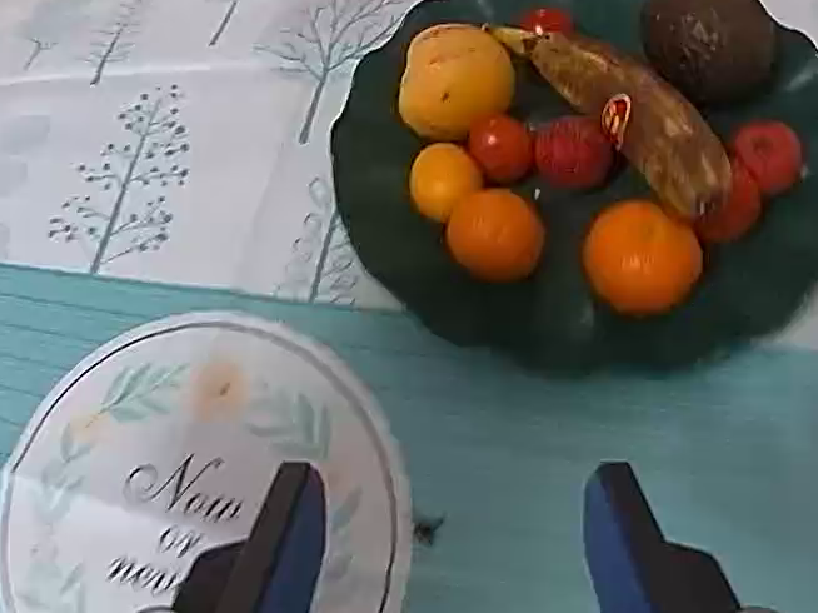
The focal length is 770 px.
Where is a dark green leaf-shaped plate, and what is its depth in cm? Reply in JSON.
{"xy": [550, 322], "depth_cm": 30.8}
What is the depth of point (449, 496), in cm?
29.2
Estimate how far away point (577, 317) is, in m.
0.31
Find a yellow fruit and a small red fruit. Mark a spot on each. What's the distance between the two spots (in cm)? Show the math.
Yellow fruit: at (460, 74), depth ≈ 32.8 cm
Small red fruit: at (502, 148), depth ≈ 33.2 cm
Gap in the image plane ≈ 3.7 cm
Depth gap = 33.2 - 32.8 = 0.4 cm
Distance = √(gap in the image plane² + depth gap²) = √(3.7² + 0.4²) = 3.7 cm
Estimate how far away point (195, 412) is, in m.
0.33
